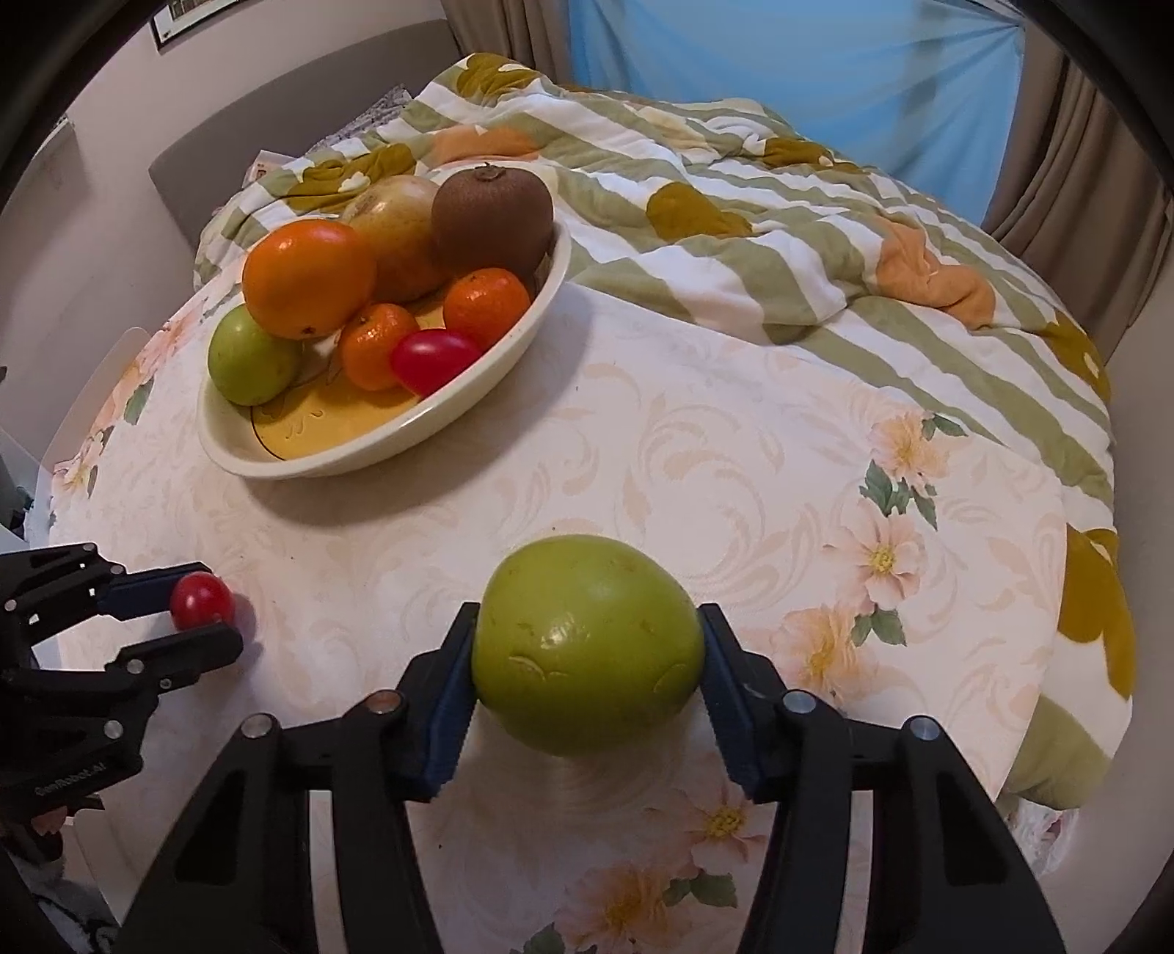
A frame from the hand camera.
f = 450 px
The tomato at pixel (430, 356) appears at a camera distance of 14.8 cm.
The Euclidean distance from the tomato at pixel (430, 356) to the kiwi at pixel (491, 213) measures 6.5 cm.
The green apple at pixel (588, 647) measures 5.3 cm across.
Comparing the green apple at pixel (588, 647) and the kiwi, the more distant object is the kiwi.
